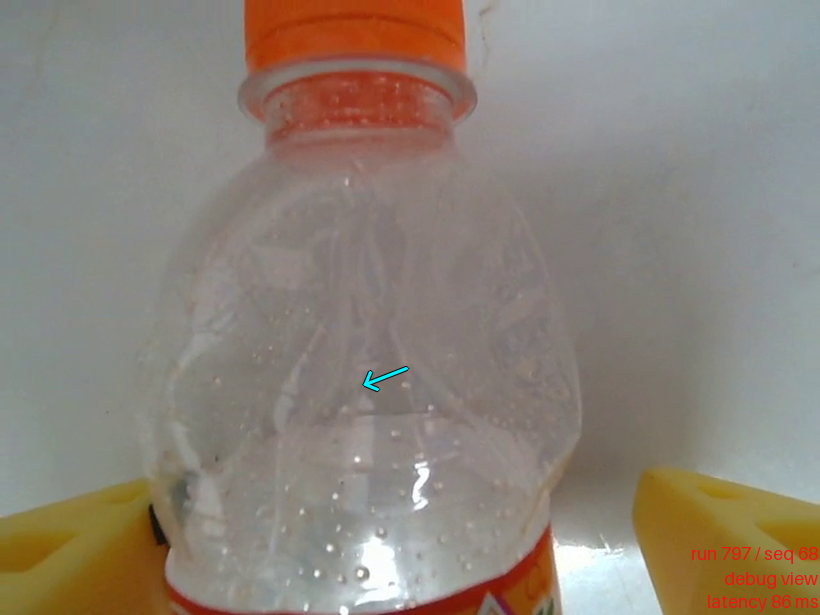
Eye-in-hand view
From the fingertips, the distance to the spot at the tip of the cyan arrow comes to 35 millimeters.
